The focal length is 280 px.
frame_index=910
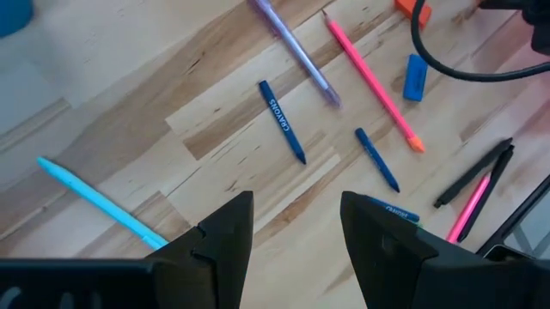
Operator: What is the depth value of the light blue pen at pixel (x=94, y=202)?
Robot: The camera is 9 in from the light blue pen at pixel (x=94, y=202).
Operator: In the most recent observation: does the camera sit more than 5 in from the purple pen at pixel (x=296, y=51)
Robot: yes
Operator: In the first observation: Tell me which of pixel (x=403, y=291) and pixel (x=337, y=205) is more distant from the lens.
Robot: That would be pixel (x=337, y=205).
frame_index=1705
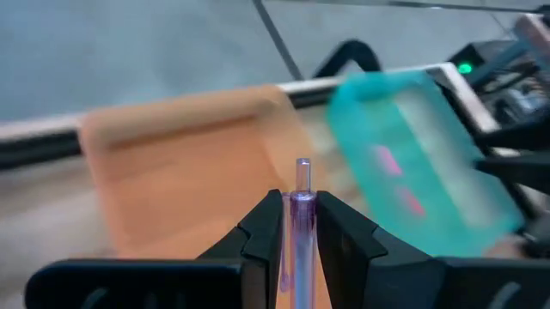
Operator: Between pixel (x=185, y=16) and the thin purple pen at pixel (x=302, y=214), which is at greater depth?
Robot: Probably pixel (x=185, y=16).
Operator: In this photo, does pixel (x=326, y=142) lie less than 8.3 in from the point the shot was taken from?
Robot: no
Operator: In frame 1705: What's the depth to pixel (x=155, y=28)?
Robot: 53 in.
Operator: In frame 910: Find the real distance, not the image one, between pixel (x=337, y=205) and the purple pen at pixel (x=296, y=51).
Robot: Around 6 in, point to point.
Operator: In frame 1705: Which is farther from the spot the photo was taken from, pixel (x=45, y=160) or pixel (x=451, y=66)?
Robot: Pixel (x=451, y=66) is farther.
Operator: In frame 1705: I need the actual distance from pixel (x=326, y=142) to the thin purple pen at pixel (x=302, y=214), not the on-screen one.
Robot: That's roughly 11 in.
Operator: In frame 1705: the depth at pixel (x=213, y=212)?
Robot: Looks like 11 in.
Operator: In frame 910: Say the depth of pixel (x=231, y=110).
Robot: It's about 10 in away.
